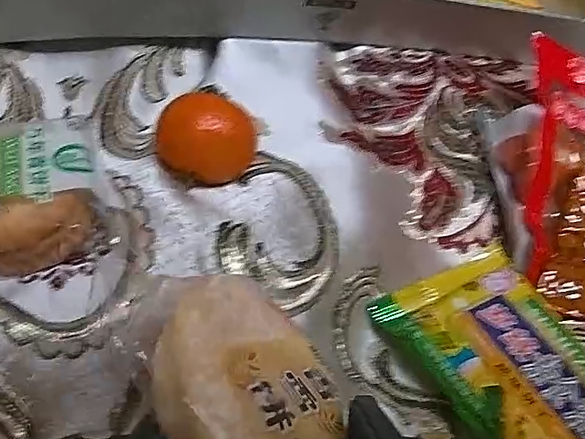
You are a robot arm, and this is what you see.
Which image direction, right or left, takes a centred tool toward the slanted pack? right
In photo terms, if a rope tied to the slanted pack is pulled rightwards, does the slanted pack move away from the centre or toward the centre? away from the centre
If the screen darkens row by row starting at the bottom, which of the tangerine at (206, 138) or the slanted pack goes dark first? the slanted pack
